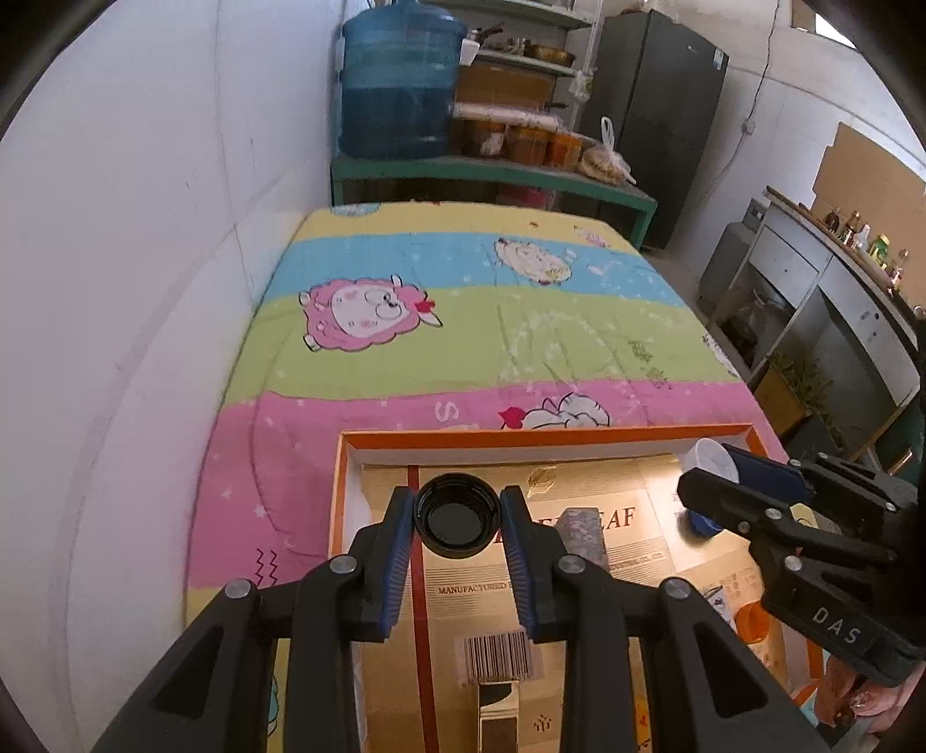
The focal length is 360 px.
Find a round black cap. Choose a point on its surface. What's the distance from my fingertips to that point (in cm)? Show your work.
Where the fingertips would meet: pixel (457, 496), depth ~ 13.1 cm
Round black cap: pixel (458, 517), depth ~ 12.1 cm
Forward = object depth - fingertip depth = 12.1 - 13.1 = -1.0 cm
Right of the fingertips ~ 0.0 cm
Down from the fingertips ~ 0.5 cm
Distance = sqrt(forward**2 + right**2 + down**2) = sqrt((-1.0)**2 + 0.0**2 + 0.5**2) = 1.1 cm
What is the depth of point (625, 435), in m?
0.200
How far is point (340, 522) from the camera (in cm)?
15.1
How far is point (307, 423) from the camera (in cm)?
21.1
